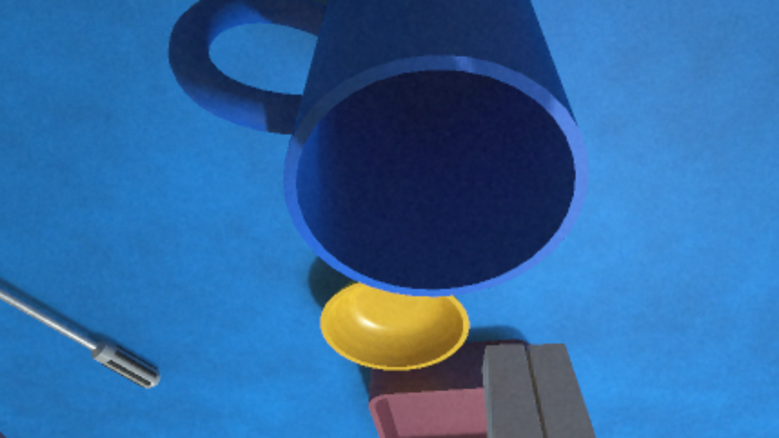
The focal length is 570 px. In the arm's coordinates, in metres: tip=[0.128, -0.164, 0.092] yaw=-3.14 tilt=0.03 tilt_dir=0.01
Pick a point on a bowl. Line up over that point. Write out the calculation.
Bowl: pixel (393, 328)
Going straight down, the gripper lands at: (509, 278)
Offset right in the picture ≈ -0.037 m
Offset up in the picture ≈ -0.145 m
Picture right, in the arm's axes = (cos(yaw), sin(yaw)) = (cos(-3.14), sin(-3.14)) = (-1.000, -0.002)
Picture up, in the arm's axes = (-sin(yaw), cos(yaw)) = (0.002, -1.000)
Move = offset right × picture right + offset up × picture up = -0.037 × (-1.000, -0.002) + (-0.145) × (0.002, -1.000) = (0.037, 0.145) m
New position = tip + move = (0.128, -0.164) + (0.037, 0.145) = (0.165, -0.019) m
Distance to move = √(0.037² + 0.145²) = 0.150 m
Lined up before moving (within 0.02 m)? 0.150 ≥ 0.02, so no
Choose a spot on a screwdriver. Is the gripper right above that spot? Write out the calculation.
Screwdriver: pixel (100, 349)
Going straight down, the gripper lands at: (509, 278)
Offset right in the picture ≈ -0.208 m
Offset up in the picture ≈ -0.161 m
Picture right, in the arm's axes = (cos(yaw), sin(yaw)) = (cos(-3.14), sin(-3.14)) = (-1.000, -0.002)
Picture up, in the arm's axes = (-sin(yaw), cos(yaw)) = (0.002, -1.000)
Move = offset right × picture right + offset up × picture up = -0.208 × (-1.000, -0.002) + (-0.161) × (0.002, -1.000) = (0.208, 0.161) m
New position = tip + move = (0.128, -0.164) + (0.208, 0.161) = (0.336, -0.003) m
Distance to move = √(0.208² + 0.161²) = 0.263 m
Lined up (within 0.02 m)? 0.263 ≥ 0.02, so no
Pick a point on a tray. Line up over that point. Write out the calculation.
Tray: pixel (434, 420)
Going straight down, the gripper lands at: (509, 278)
Offset right in the picture ≈ -0.010 m
Offset up in the picture ≈ -0.251 m
Picture right, in the arm's axes = (cos(yaw), sin(yaw)) = (cos(-3.14), sin(-3.14)) = (-1.000, -0.002)
Picture up, in the arm's axes = (-sin(yaw), cos(yaw)) = (0.002, -1.000)
Move = offset right × picture right + offset up × picture up = -0.010 × (-1.000, -0.002) + (-0.251) × (0.002, -1.000) = (0.009, 0.251) m
New position = tip + move = (0.128, -0.164) + (0.009, 0.251) = (0.137, 0.087) m
Distance to move = √(0.009² + 0.251²) = 0.251 m
Lined up before moving (within 0.02 m)? 0.251 ≥ 0.02, so no
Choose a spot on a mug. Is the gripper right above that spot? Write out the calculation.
Mug: pixel (416, 140)
Going straight down, the gripper lands at: (509, 278)
Offset right in the picture ≈ -0.025 m
Offset up in the picture ≈ -0.005 m, ignoring height (the point only appears above the landing spot because of the viewpoint)
Picture right, in the arm's axes = (cos(yaw), sin(yaw)) = (cos(-3.14), sin(-3.14)) = (-1.000, -0.002)
Picture up, in the arm's axes = (-sin(yaw), cos(yaw)) = (0.002, -1.000)
Move = offset right × picture right + offset up × picture up = -0.025 × (-1.000, -0.002) + (-0.005) × (0.002, -1.000) = (0.025, 0.005) m
New position = tip + move = (0.128, -0.164) + (0.025, 0.005) = (0.153, -0.159) m
Distance to move = √(0.025² + 0.005²) = 0.025 m
Lined up (within 0.02 m)? 0.025 ≥ 0.02, so no
